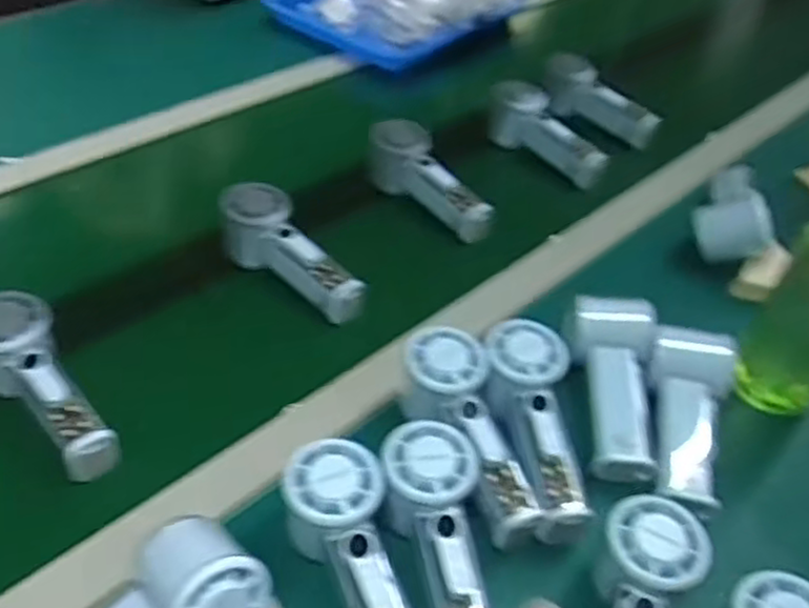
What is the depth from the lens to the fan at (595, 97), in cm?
90.0
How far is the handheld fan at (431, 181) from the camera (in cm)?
77.7
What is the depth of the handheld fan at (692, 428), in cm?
56.6
